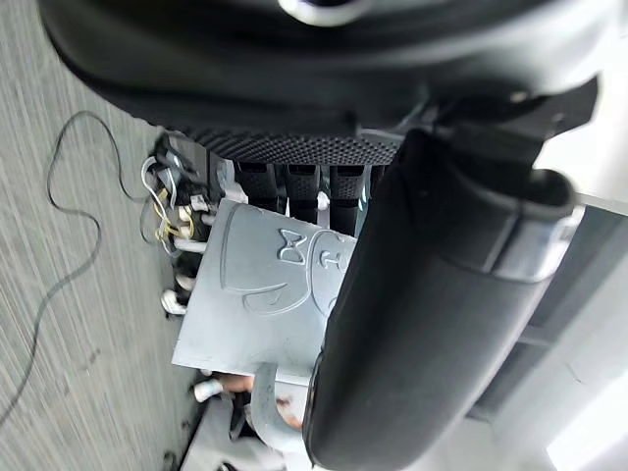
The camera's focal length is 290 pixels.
**Compare the depth of point (453, 306) and point (58, 91); which is closer to the camera?
A. point (58, 91)
B. point (453, 306)**
B

**Does point (294, 111) sit beyond the 3 cm mark from the camera?
A. Yes
B. No**
A

**What is the direct line distance between point (58, 91) and point (294, 111)?
A. 58.8 cm
B. 29.3 cm
C. 117.7 cm
D. 235.8 cm**
C

**Guess how far point (35, 428) is from the lens.
A. 95.2 cm
B. 170.0 cm**
A

